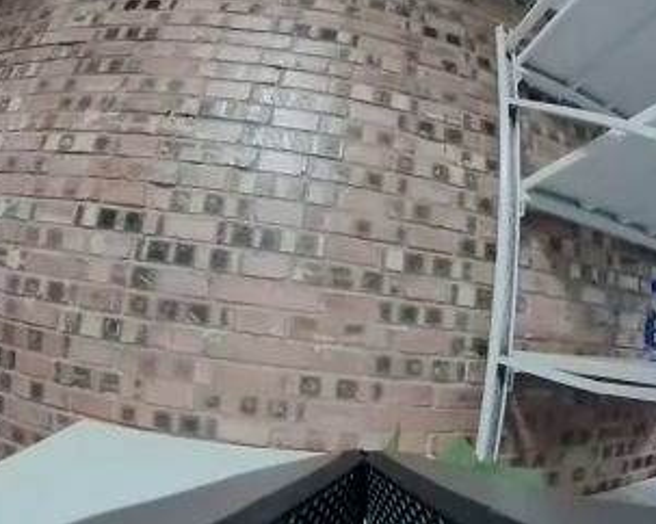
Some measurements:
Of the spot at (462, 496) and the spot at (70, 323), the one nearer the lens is the spot at (462, 496).
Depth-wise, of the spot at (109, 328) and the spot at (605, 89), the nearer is the spot at (109, 328).
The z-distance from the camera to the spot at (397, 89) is 80.1 cm.
